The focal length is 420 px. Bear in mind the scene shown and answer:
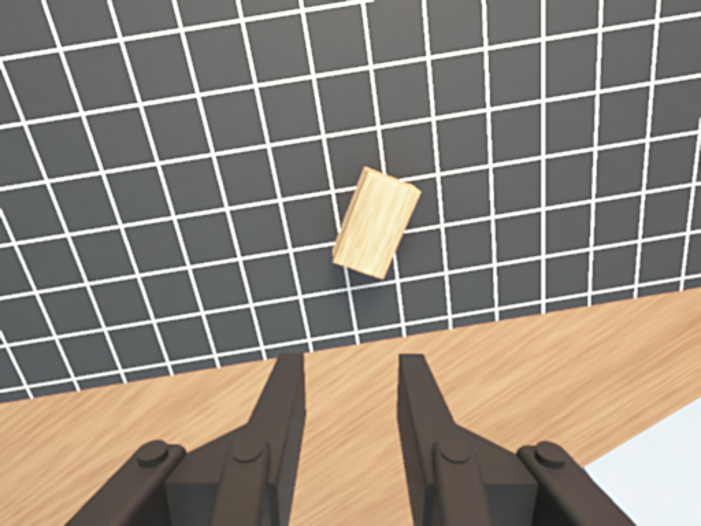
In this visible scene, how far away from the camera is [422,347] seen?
11.88 inches

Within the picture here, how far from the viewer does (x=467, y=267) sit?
28.3 cm

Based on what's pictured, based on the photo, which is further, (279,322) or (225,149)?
(279,322)

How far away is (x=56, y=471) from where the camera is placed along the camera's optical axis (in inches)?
12.52

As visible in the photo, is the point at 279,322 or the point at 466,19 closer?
the point at 466,19

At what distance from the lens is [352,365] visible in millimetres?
303

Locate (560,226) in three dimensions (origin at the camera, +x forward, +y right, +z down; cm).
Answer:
(27.7, 13.7, -2.4)

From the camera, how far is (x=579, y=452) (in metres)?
0.343

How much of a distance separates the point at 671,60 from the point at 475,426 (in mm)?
273

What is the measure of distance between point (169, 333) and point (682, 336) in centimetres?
36.7

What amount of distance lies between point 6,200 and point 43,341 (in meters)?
0.094

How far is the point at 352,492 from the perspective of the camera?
34.2cm

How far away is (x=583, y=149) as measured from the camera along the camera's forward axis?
26.2cm

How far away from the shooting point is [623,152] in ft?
0.866

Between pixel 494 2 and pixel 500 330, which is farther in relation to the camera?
pixel 500 330

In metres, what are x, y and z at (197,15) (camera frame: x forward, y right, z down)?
(0.226, -0.081, -0.132)

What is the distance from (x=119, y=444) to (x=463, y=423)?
258 mm

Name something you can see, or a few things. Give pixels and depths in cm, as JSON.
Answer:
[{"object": "block", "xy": [374, 223], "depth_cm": 24.1}]
